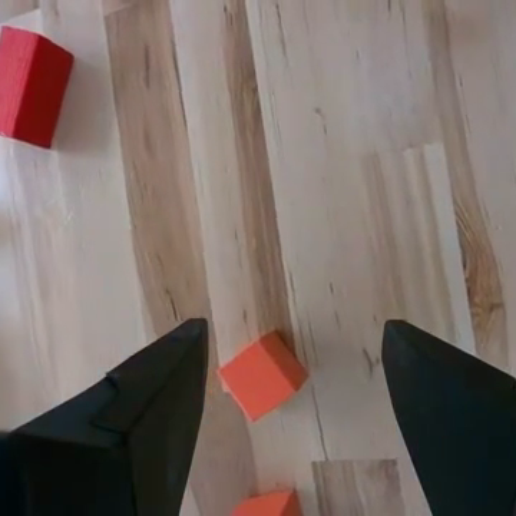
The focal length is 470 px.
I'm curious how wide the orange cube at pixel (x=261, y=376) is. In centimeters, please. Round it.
4 cm.
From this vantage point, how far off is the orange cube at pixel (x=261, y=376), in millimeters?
218 mm.
